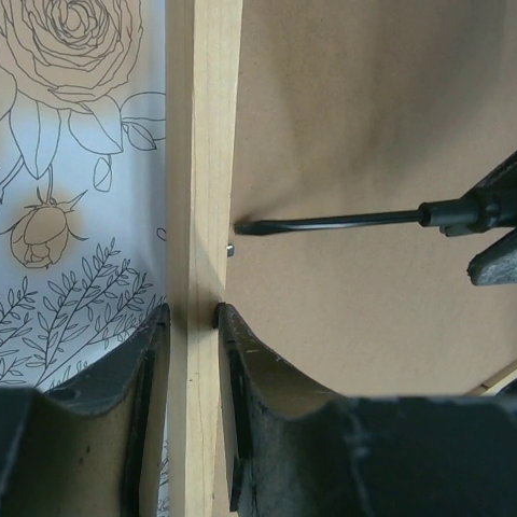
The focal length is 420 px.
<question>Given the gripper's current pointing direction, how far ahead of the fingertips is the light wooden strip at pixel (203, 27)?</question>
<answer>3.6 cm.</answer>
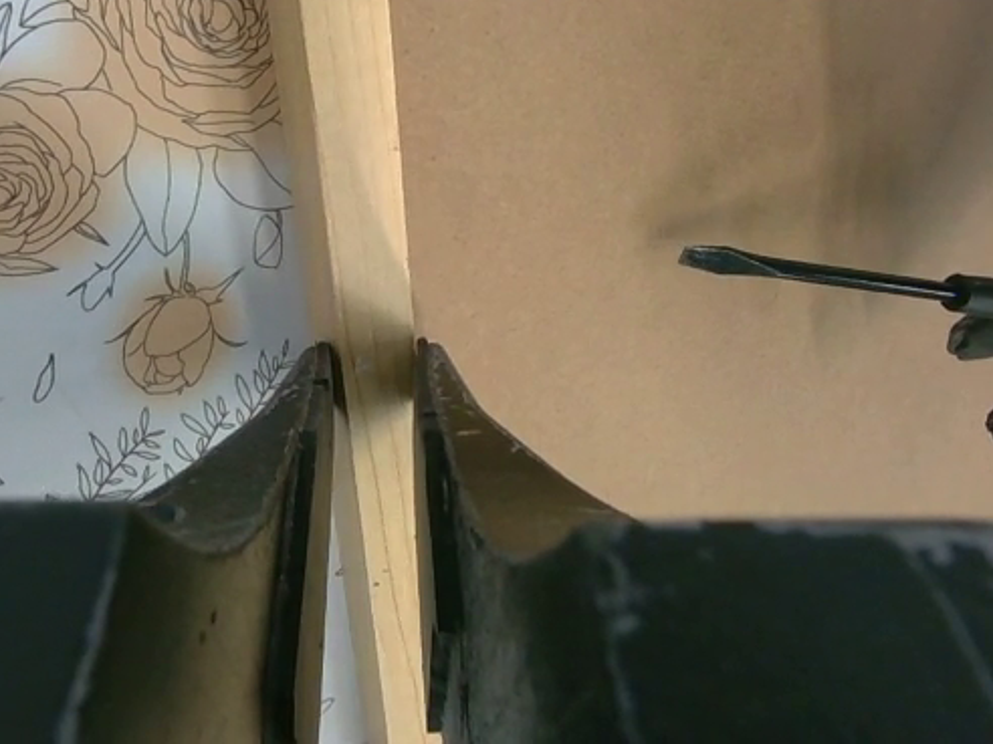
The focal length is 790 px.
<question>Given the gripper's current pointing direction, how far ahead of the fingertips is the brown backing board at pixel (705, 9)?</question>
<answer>7.1 cm.</answer>
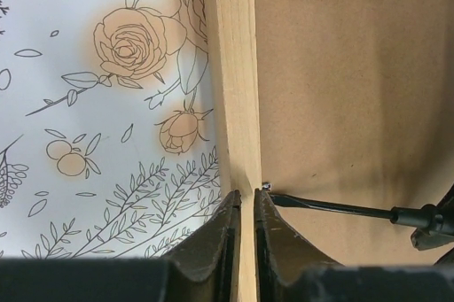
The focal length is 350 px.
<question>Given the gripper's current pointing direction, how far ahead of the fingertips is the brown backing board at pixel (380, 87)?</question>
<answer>6.0 cm.</answer>
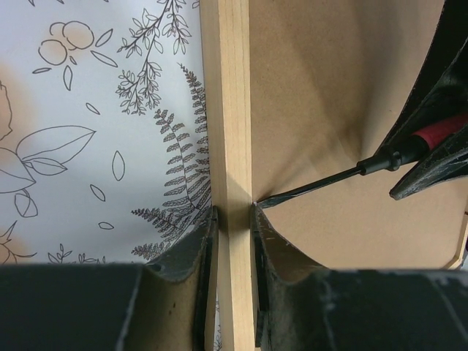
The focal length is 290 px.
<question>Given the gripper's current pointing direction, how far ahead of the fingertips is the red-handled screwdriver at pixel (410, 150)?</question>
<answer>3.9 cm.</answer>
